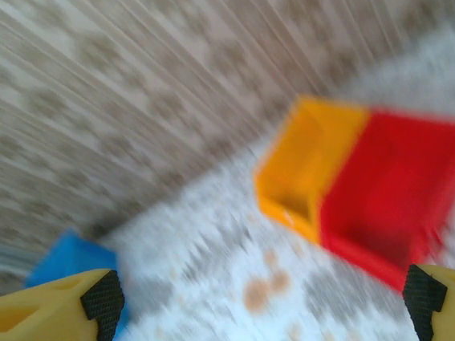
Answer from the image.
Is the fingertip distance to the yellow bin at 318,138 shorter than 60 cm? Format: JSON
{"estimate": true}

